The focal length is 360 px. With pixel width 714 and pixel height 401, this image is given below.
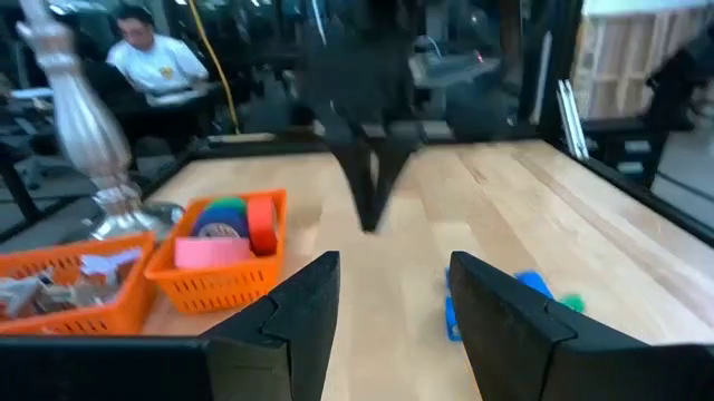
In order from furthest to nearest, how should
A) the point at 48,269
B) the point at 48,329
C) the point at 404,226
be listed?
the point at 404,226 > the point at 48,269 > the point at 48,329

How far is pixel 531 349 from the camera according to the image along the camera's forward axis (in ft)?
0.203

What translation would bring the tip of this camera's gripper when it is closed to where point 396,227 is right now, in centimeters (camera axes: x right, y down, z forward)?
(3.6, 1.0, 35.6)

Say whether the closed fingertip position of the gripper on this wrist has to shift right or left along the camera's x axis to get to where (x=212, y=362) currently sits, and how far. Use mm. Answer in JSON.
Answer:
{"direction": "left", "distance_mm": 25}

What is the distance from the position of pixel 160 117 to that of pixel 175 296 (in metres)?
1.921

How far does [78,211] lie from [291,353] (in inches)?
118.57

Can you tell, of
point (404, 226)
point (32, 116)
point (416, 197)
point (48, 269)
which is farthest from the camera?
point (32, 116)

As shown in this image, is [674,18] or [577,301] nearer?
[577,301]

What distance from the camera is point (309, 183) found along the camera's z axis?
2.007 feet

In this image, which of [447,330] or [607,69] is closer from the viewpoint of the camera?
[447,330]

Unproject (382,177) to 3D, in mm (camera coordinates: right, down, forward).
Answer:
(17, -21, 279)

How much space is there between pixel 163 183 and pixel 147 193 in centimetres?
5.4

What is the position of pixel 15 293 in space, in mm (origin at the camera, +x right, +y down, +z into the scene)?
(-284, 73, 294)

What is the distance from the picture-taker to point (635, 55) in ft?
10.153

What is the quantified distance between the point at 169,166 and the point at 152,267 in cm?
42.6

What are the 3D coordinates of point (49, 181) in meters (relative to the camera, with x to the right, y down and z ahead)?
(-2.558, -0.198, 2.940)

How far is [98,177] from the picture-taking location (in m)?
0.386

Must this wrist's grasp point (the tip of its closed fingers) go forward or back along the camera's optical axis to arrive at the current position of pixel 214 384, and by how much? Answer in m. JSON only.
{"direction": "back", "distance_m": 0.072}

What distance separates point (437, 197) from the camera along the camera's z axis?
536 mm

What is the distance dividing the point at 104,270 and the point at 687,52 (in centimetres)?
98.7

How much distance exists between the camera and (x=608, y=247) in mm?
398

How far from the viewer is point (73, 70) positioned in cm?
34.4

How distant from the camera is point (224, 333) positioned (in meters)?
0.061

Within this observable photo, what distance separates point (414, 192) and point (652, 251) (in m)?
0.297

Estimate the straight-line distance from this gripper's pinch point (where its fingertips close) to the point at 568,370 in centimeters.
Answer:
6.1

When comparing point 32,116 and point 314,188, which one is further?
point 32,116

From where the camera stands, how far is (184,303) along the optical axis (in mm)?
326
